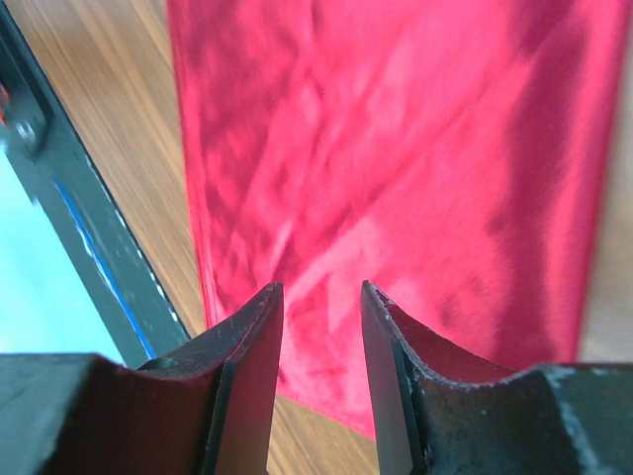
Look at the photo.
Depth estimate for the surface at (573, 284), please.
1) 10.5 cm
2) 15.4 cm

2)

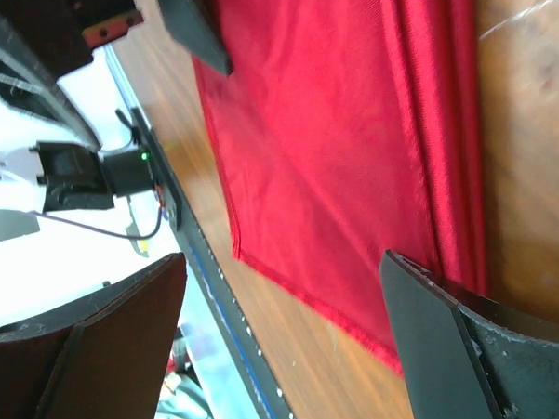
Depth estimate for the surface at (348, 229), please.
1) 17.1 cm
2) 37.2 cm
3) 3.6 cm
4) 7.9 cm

1)

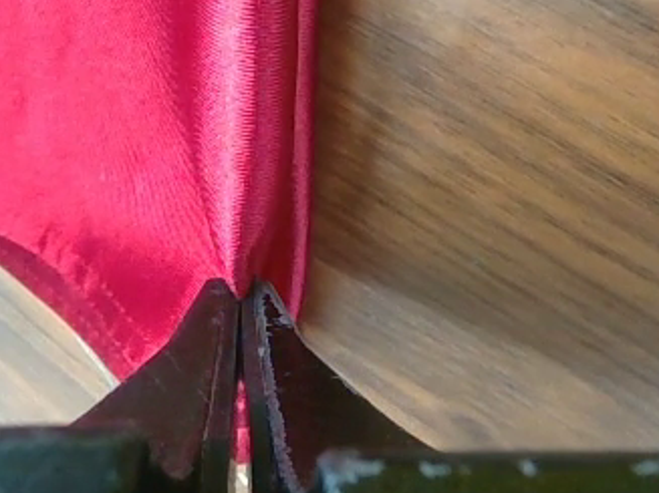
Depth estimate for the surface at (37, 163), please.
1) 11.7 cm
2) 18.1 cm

2)

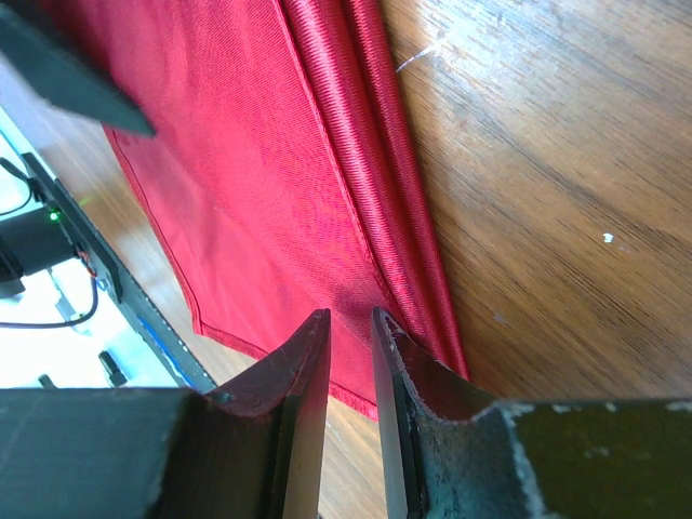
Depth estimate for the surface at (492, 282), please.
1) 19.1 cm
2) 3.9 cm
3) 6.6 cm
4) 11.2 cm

4)

